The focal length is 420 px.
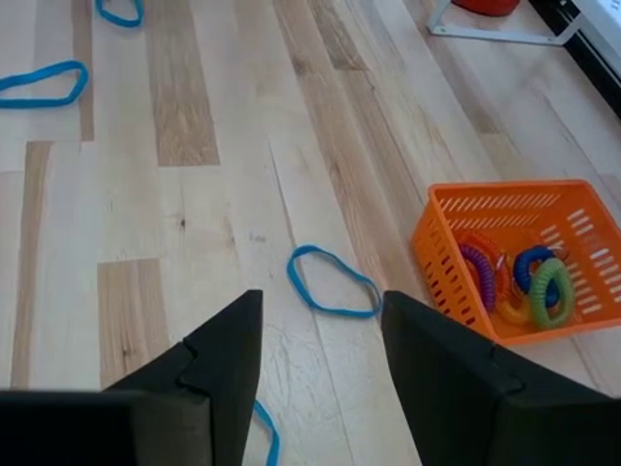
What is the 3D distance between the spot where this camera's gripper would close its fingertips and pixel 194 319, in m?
0.169

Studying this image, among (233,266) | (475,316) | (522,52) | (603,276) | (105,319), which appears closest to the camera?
(105,319)

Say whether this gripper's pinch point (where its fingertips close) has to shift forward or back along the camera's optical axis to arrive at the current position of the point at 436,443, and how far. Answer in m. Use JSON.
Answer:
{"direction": "back", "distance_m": 0.032}

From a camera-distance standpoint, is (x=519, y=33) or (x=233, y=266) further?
(x=519, y=33)

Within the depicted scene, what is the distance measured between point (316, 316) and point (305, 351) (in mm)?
25

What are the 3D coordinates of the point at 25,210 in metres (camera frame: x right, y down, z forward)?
(-0.183, -0.015, 0.258)

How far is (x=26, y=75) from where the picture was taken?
308mm

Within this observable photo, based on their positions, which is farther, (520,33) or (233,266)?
(520,33)

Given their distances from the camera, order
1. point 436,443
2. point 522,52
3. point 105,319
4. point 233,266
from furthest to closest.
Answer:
1. point 522,52
2. point 233,266
3. point 105,319
4. point 436,443

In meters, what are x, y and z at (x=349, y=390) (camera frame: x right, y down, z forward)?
(0.024, 0.098, 0.264)

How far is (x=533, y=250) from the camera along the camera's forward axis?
33.9 cm

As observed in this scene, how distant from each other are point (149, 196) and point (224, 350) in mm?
245

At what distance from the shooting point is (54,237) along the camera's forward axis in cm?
25.5

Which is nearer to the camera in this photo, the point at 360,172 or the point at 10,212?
the point at 10,212

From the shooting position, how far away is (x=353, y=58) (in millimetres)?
438

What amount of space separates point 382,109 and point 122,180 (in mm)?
249

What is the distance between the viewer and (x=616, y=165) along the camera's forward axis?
479 millimetres

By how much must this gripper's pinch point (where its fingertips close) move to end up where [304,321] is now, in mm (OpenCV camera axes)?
(-8, 39, 169)

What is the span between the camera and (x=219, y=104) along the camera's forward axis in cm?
35.3

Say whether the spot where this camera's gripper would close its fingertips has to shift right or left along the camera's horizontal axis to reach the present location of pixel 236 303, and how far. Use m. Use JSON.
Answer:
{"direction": "left", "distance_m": 0.021}

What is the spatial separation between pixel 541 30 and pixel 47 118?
2.021 feet

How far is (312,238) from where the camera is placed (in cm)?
31.3

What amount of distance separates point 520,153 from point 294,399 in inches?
13.45

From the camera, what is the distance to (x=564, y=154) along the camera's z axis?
1.512ft

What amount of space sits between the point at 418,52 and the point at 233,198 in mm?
302

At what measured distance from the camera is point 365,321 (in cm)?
29.2

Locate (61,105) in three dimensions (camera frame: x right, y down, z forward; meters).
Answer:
(-0.188, -0.096, 0.306)
